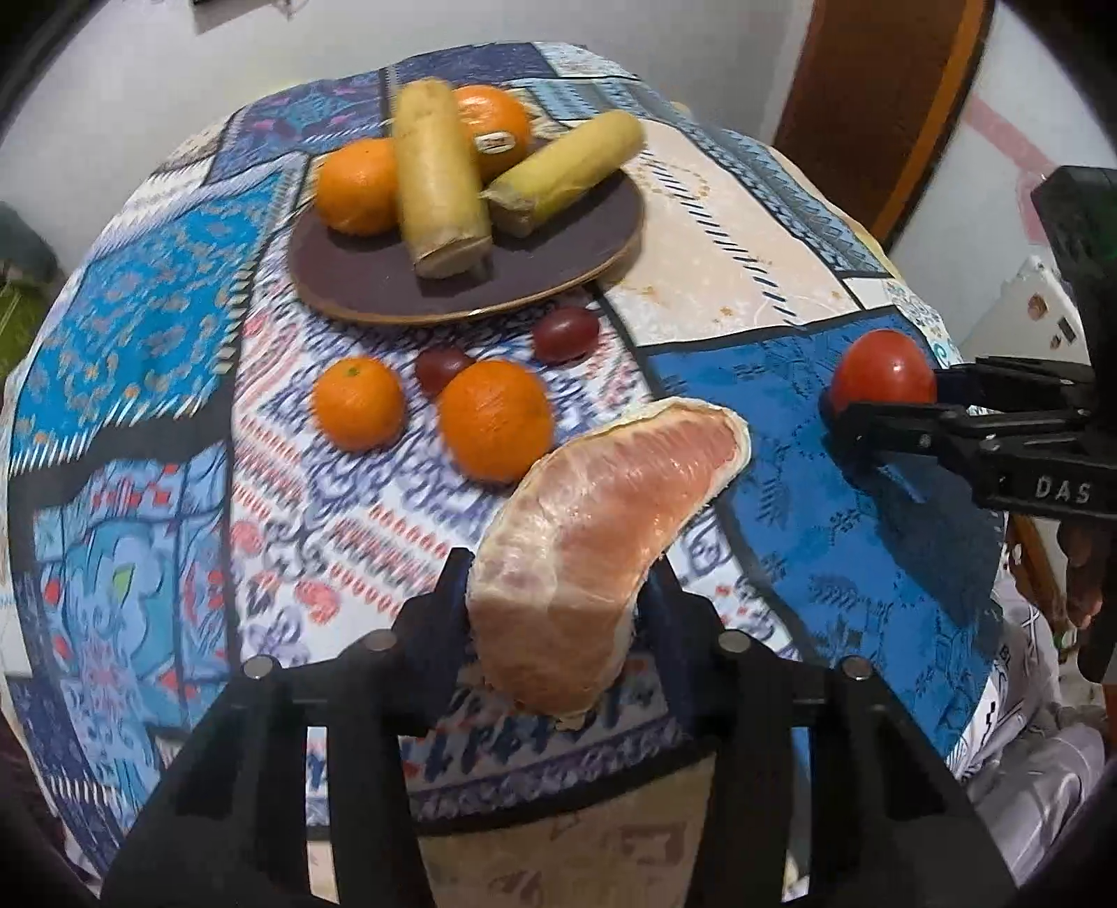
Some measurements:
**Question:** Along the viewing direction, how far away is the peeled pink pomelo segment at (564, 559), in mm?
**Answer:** 102 millimetres

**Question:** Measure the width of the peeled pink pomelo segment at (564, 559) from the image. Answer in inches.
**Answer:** 1.6 inches

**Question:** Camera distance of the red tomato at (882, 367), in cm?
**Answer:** 12.9 centimetres

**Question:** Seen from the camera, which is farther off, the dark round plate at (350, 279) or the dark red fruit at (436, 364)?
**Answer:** the dark round plate

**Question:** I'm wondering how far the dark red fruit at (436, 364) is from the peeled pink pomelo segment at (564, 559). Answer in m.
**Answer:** 0.084 metres

